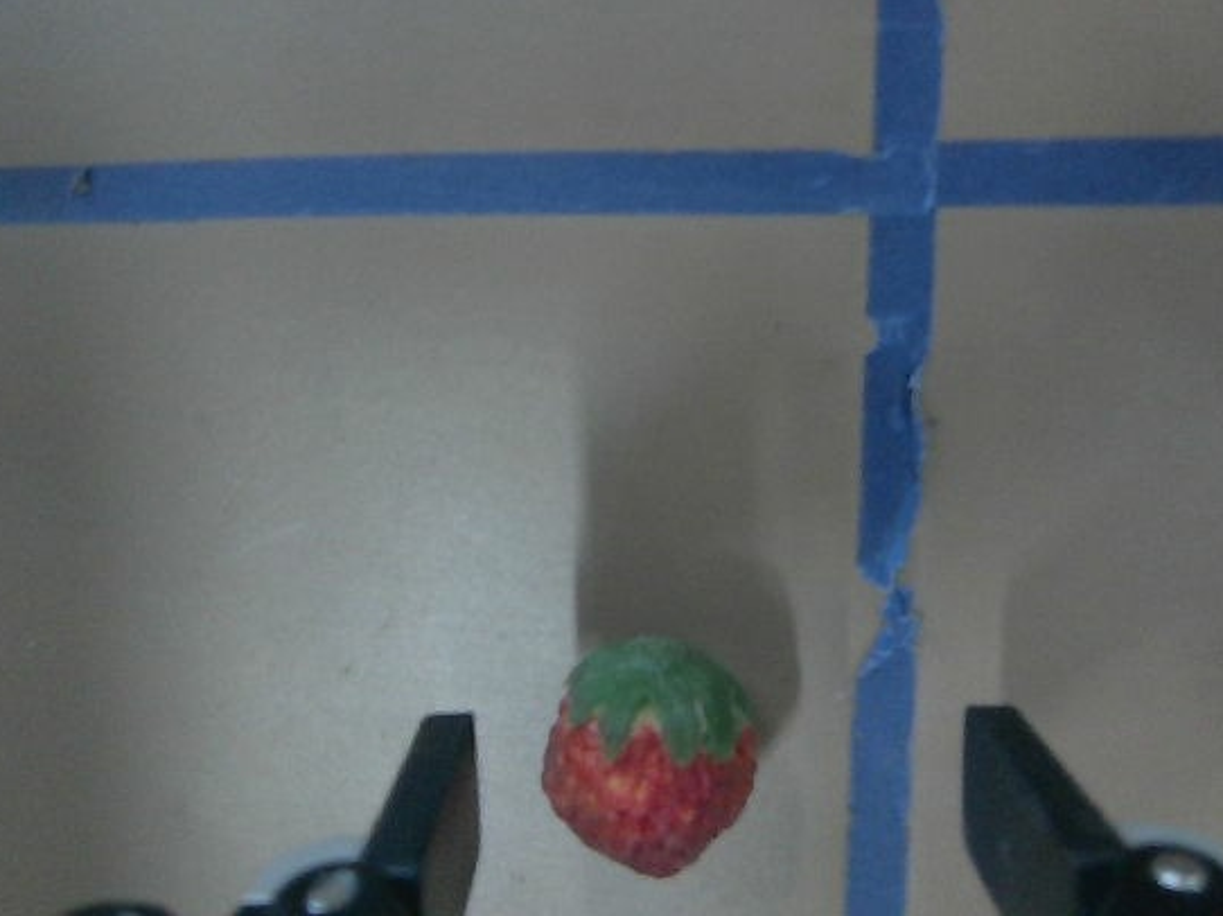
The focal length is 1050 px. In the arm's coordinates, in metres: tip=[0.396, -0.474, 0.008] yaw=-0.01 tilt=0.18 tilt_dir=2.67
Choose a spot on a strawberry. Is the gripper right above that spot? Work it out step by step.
Strawberry: at (650, 741)
Where the gripper would land: (717, 755)
Gap right in the image ~ -0.007 m
Gap up in the image ~ 0.008 m
Image right, in the arm's axes = (cos(yaw), sin(yaw)) = (cos(-0.01), sin(-0.01)) = (1.000, -0.010)
Image up, in the arm's axes = (-sin(yaw), cos(yaw)) = (0.010, 1.000)
Move = gap right * image right + gap up * image up = -0.007 * (1.000, -0.010) + 0.008 * (0.010, 1.000) = (-0.007, 0.008) m
Target = tip + move = (0.396, -0.474) + (-0.007, 0.008) = (0.389, -0.466) m
Distance to move = sqrt((-0.007)**2 + 0.008**2) = 0.011 m
Lined up (within 0.02 m)? 0.011 < 0.02, so yes
